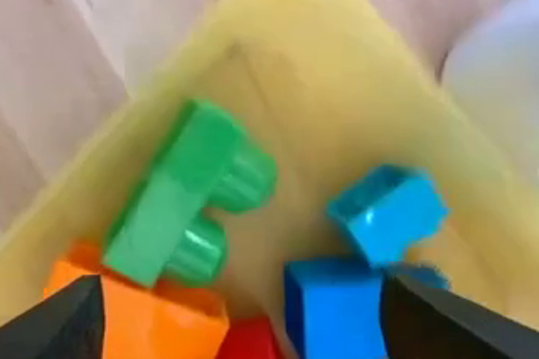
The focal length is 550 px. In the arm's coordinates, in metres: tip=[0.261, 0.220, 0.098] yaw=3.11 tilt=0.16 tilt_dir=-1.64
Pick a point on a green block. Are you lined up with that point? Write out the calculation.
Green block: pixel (191, 199)
Going straight down, the gripper lands at: (232, 214)
Offset right in the image ≈ -0.014 m
Offset up in the image ≈ 0.007 m
Image right, in the arm's axes = (cos(yaw), sin(yaw)) = (cos(3.11), sin(3.11)) = (-1.000, 0.032)
Image up, in the arm's axes = (-sin(yaw), cos(yaw)) = (-0.032, -1.000)
Move = offset right × image right + offset up × image up = -0.014 × (-1.000, 0.032) + 0.007 × (-0.032, -1.000) = (0.014, -0.007) m
Goal = tip + move = (0.261, 0.220) + (0.014, -0.007) = (0.275, 0.213) m
Distance to move = √(0.014² + (-0.007)²) = 0.016 m
Lined up (within 0.02 m)? 0.016 < 0.02, so yes
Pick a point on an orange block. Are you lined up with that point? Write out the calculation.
Orange block: pixel (147, 324)
Going straight down, the gripper lands at: (232, 214)
Offset right in the image ≈ -0.029 m
Offset up in the image ≈ -0.036 m
Image right, in the arm's axes = (cos(yaw), sin(yaw)) = (cos(3.11), sin(3.11)) = (-1.000, 0.032)
Image up, in the arm's axes = (-sin(yaw), cos(yaw)) = (-0.032, -1.000)
Move = offset right × image right + offset up × image up = -0.029 × (-1.000, 0.032) + (-0.036) × (-0.032, -1.000) = (0.030, 0.035) m
Goal = tip + move = (0.261, 0.220) + (0.030, 0.035) = (0.291, 0.255) m
Distance to move = √(0.030² + 0.035²) = 0.046 m
Lined up (within 0.02 m)? 0.046 ≥ 0.02, so no
